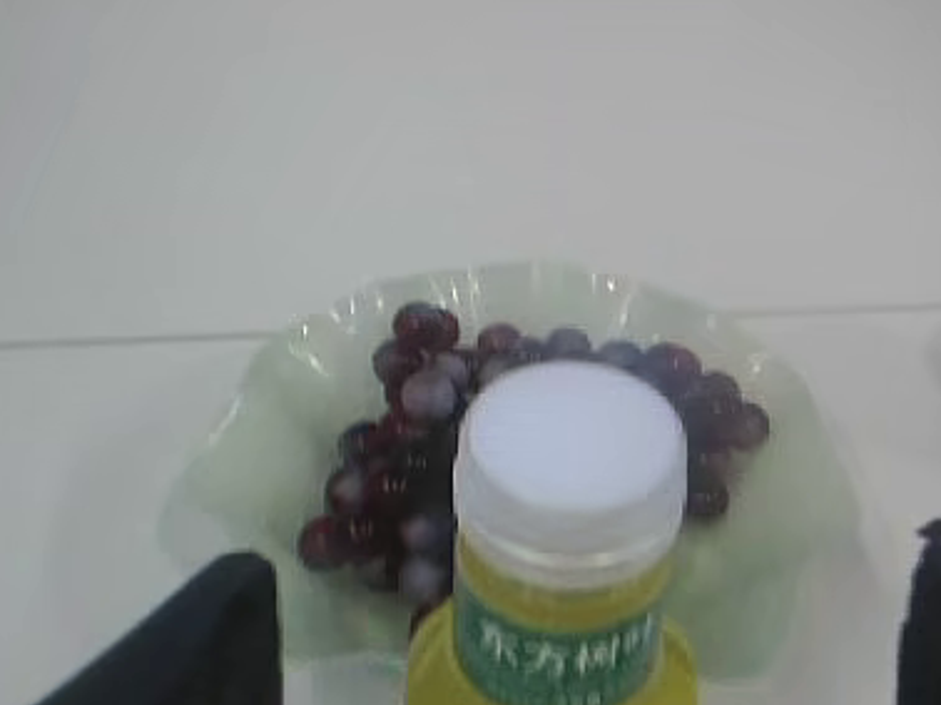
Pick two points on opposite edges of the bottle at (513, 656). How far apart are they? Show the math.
Real size ~ 5.8 cm
Endpoints: (409, 656), (690, 656)
Apparent size = 690 - 409 = 281 px
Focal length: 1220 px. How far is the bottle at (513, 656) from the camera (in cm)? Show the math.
Distance from the camera = focal length * real size / apparent size = 1220 * 5.8 / 281 = 25.2 cm
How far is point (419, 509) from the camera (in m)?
0.403
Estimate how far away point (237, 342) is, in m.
0.540
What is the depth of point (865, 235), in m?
0.636
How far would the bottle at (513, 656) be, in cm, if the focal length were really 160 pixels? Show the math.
Distance from the camera = focal length * real size / apparent size = 160 * 5.8 / 281 = 3.3 cm
